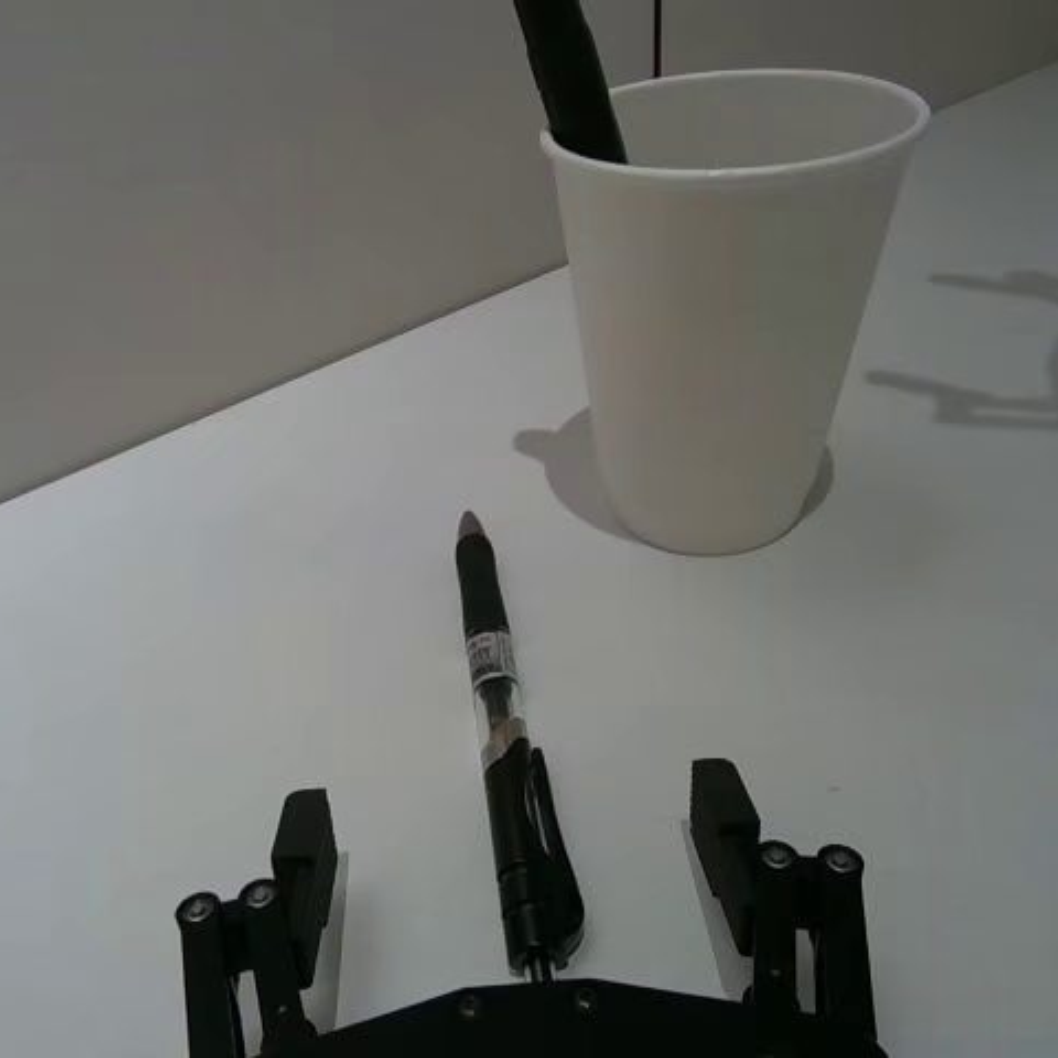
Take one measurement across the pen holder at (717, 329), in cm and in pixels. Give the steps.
Actual size ≈ 12.2 cm
Edges: (726, 74), (800, 506)
Size in the image = sqrt((800 - 726)^2 + (506 - 74)^2) = 438 px
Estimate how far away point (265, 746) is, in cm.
21.6
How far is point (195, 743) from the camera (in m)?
0.22
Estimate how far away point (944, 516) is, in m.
0.26
